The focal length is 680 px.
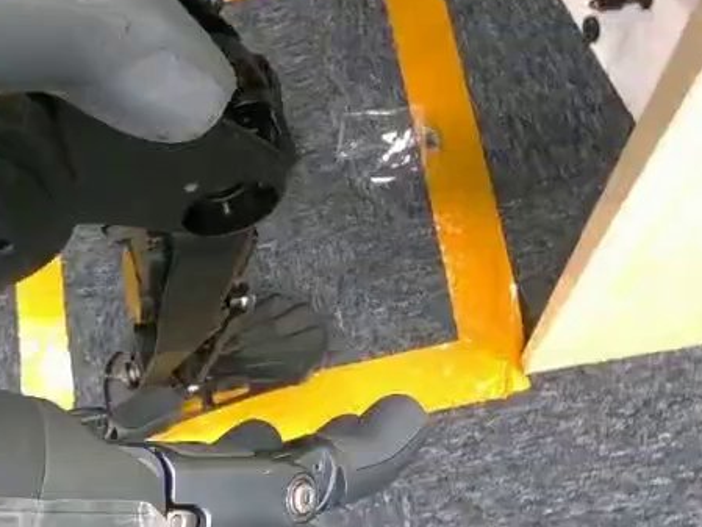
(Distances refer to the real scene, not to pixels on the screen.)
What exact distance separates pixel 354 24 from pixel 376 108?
115mm

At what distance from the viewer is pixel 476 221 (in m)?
0.705

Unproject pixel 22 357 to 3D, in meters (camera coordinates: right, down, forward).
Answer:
(-0.376, 0.107, 0.724)

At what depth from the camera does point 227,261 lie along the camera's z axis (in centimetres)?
38.2

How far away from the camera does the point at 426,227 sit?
70.9cm

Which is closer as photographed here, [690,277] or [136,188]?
[136,188]

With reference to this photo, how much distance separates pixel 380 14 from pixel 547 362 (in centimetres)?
43.5

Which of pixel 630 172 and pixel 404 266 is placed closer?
pixel 630 172

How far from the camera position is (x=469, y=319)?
67.3cm

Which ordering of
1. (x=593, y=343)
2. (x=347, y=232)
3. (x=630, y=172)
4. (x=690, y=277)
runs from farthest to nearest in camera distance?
(x=347, y=232) > (x=593, y=343) > (x=690, y=277) > (x=630, y=172)

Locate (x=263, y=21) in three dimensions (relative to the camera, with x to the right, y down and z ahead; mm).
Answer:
(-108, -290, 822)

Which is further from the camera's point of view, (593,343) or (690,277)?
(593,343)

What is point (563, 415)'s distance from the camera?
2.090 feet

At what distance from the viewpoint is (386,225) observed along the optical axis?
2.343 ft

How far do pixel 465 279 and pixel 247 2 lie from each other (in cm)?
43.6

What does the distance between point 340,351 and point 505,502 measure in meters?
0.204

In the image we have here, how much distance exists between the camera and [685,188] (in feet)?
0.908

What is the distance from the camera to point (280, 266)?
715mm

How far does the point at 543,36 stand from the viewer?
0.762 metres

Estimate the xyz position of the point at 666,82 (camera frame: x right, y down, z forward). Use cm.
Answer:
(9.2, -5.4, 22.2)

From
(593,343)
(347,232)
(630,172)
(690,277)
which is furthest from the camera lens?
(347,232)

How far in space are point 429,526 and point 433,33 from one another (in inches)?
20.35

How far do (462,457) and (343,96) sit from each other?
40.4cm
